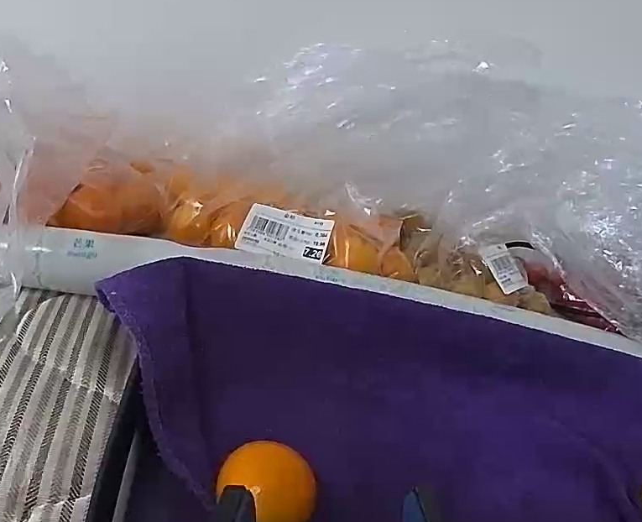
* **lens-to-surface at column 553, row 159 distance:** 381 millimeters.
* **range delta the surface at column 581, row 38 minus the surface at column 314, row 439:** 165 millimeters.
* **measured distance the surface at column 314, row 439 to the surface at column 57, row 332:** 138 millimeters.
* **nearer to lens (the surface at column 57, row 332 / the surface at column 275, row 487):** The surface at column 275, row 487.
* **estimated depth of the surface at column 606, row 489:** 208 millimeters.
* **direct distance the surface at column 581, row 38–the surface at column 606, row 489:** 350 millimeters.
